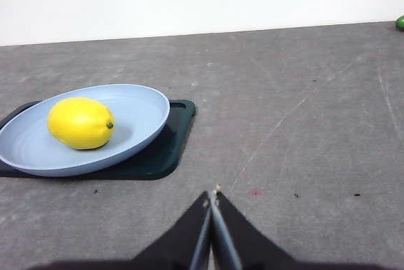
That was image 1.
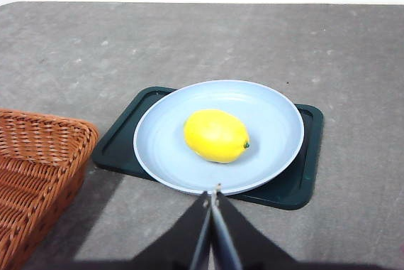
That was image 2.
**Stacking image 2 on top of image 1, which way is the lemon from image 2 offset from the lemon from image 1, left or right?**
Right

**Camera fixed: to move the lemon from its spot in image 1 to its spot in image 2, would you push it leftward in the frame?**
No

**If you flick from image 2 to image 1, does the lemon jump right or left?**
Left

